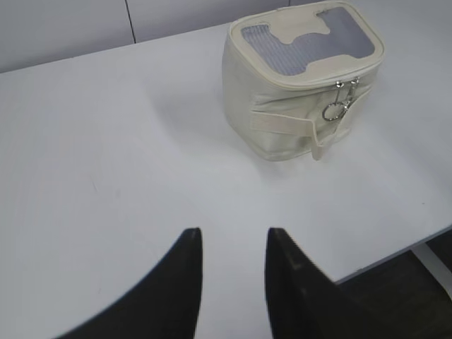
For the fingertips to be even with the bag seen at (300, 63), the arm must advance 313 millimetres.
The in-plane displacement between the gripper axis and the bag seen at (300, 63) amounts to 81 millimetres right and 33 millimetres up.
